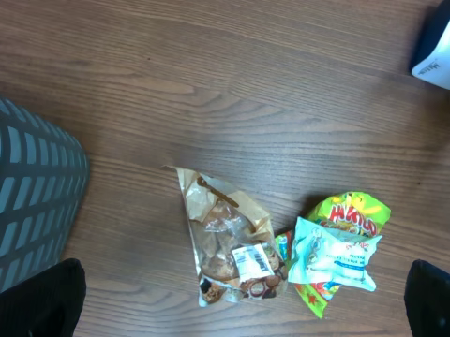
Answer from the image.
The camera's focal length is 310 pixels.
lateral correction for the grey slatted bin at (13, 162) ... 15.8 centimeters to the left.
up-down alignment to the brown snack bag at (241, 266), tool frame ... 21.2 centimeters down.
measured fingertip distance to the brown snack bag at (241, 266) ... 31.0 centimeters.
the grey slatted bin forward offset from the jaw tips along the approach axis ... 11.9 centimeters.
